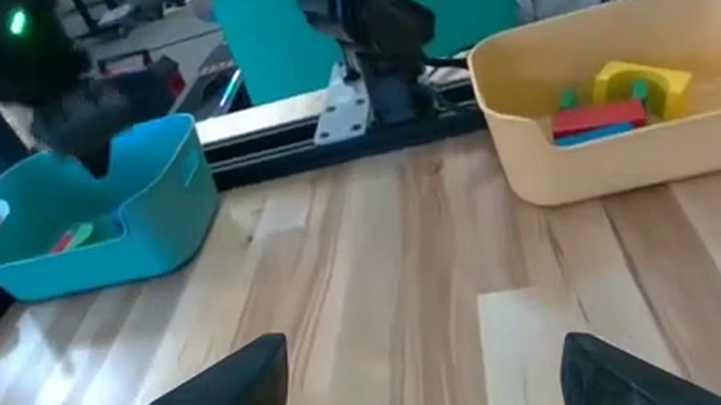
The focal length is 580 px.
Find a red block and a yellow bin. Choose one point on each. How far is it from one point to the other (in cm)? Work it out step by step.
Red block: pixel (581, 118), depth ~ 40.8 cm
Yellow bin: pixel (697, 27), depth ~ 42.1 cm
Difference across the image ~ 11.5 cm
Depth difference = 42.1 - 40.8 = 1.3 cm
Distance = sqrt(difference across the image**2 + depth difference**2) = sqrt(11.5**2 + 1.3**2) = 11.6 cm
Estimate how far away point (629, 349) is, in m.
0.291
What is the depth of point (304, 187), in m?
0.517
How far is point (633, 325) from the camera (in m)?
0.301
